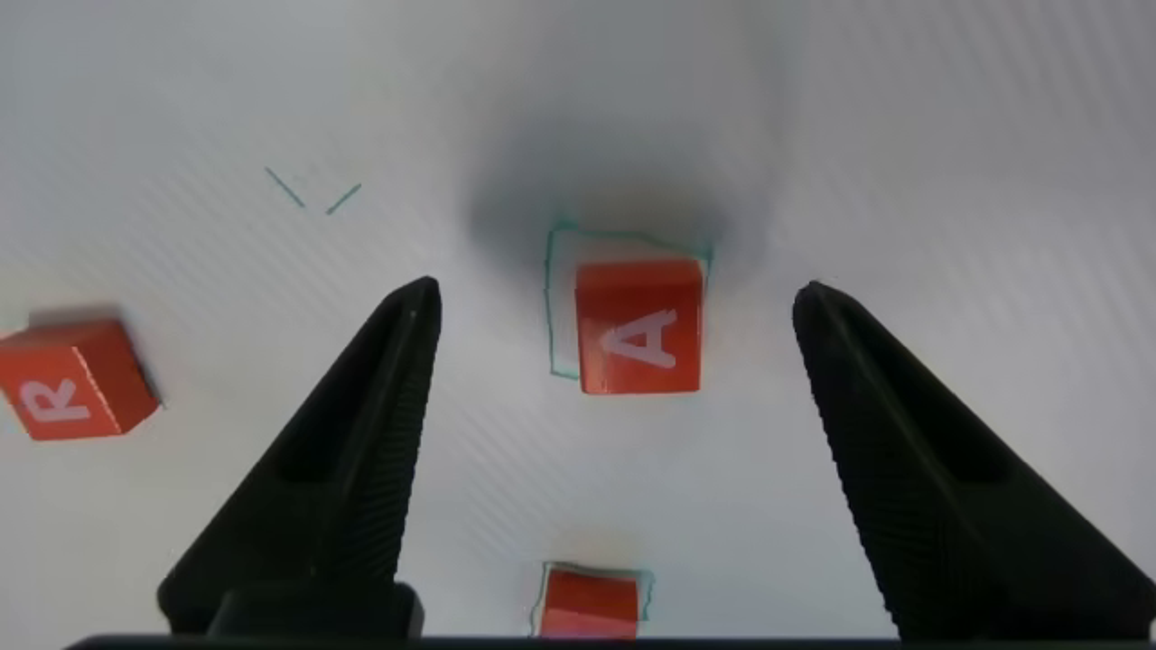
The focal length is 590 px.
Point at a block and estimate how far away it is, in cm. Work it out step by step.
Location: (74, 387)
Edges: (71, 325), (84, 438)
Size in the image = √((84 - 71)² + (438 - 325)²) = 114 px
Actual size ≈ 3.2 cm
Distance = focal length · actual size / size in the image = 590 · 3.2 / 114 = 16.6 cm
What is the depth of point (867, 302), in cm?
14.5
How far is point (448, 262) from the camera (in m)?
0.149
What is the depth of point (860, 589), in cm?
18.4
